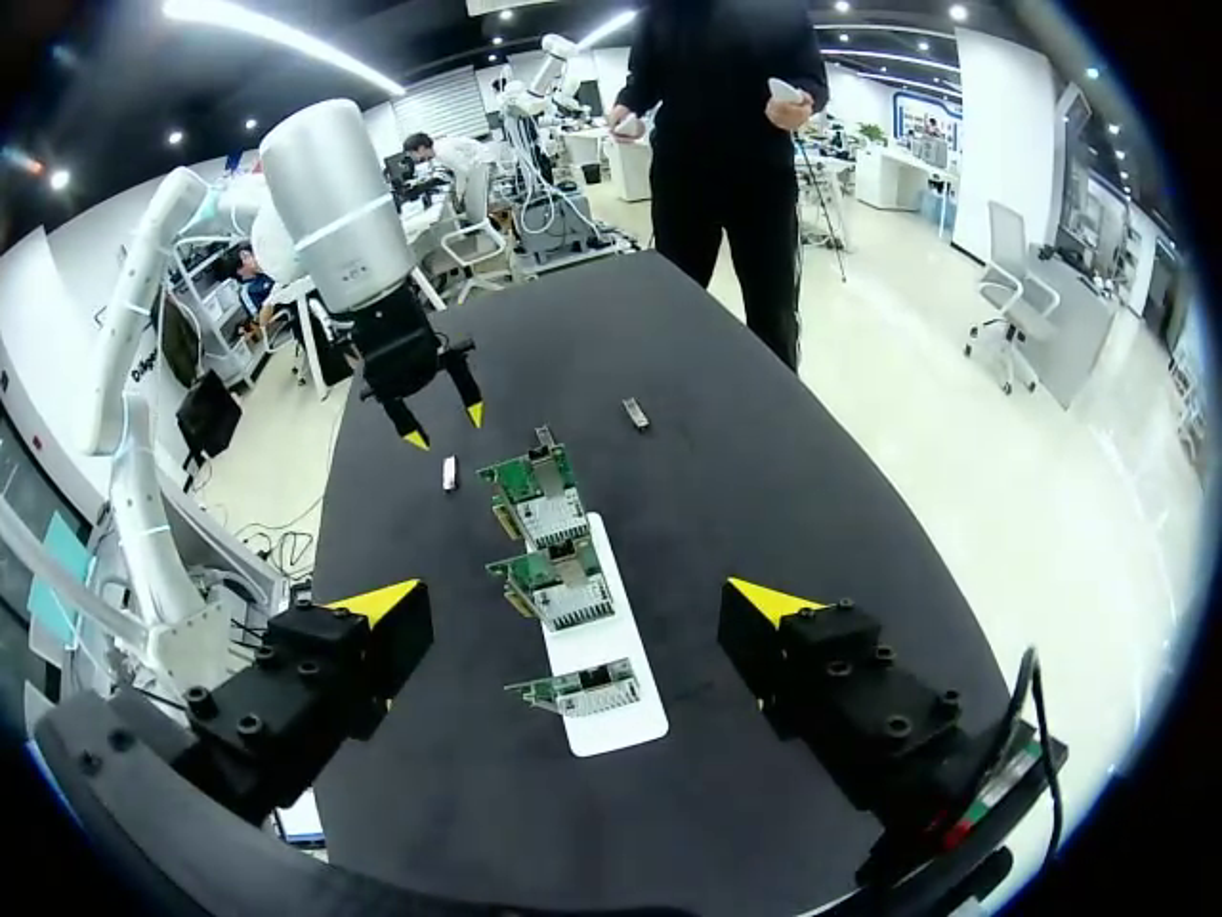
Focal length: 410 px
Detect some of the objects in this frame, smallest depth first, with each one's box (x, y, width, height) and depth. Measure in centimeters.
- green circuit board: [487, 539, 114, 55]; 23.4 cm
- white rectangular tray: [540, 514, 128, 243]; 31.8 cm
- white desk: [794, 151, 61, 101]; 188.3 cm
- white office chair: [430, 162, 82, 144]; 219.5 cm
- white desk: [607, 139, 46, 64]; 325.4 cm
- white desk: [561, 128, 46, 40]; 409.6 cm

